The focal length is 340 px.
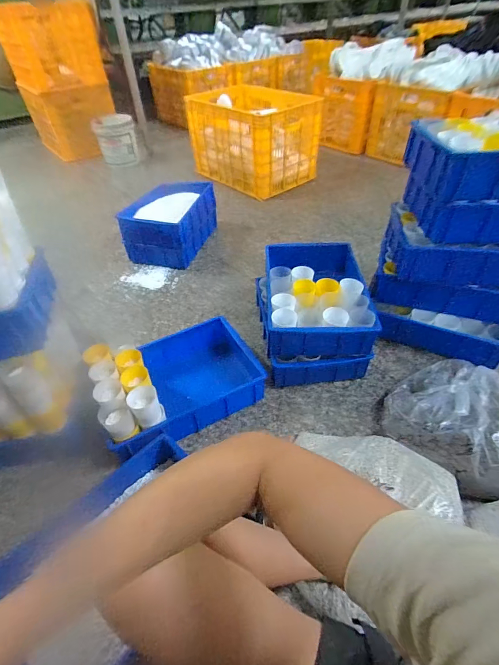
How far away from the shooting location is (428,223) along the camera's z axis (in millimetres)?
875

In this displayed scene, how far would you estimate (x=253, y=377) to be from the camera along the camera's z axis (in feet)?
2.913

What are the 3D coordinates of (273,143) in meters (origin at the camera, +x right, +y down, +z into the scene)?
(0.128, -0.990, 1.783)

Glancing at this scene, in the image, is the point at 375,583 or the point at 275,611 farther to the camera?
the point at 275,611

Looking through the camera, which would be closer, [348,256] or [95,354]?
[95,354]

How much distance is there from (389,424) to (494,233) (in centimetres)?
53.0

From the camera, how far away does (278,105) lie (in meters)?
2.101

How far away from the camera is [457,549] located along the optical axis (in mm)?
201

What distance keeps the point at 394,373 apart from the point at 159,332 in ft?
2.395

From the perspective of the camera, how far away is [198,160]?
2073mm

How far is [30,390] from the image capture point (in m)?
0.696

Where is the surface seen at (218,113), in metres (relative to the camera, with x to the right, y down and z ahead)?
(-0.166, -1.182, 1.838)

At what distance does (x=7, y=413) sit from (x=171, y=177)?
1.867 metres

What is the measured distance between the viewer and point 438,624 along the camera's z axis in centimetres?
18.3

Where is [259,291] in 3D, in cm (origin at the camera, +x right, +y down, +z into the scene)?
(3.1, -13.4, 110.7)

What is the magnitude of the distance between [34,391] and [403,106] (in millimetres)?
2462

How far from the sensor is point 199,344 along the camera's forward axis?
980 millimetres

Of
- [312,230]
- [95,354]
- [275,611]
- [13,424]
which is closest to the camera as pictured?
[275,611]

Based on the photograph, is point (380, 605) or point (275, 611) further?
point (275, 611)

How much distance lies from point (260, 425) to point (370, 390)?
0.322 m

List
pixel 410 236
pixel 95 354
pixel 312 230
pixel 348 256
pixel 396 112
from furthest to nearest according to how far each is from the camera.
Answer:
1. pixel 396 112
2. pixel 312 230
3. pixel 348 256
4. pixel 410 236
5. pixel 95 354

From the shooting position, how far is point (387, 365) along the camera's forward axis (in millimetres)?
996

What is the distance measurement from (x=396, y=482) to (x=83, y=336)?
0.906 metres
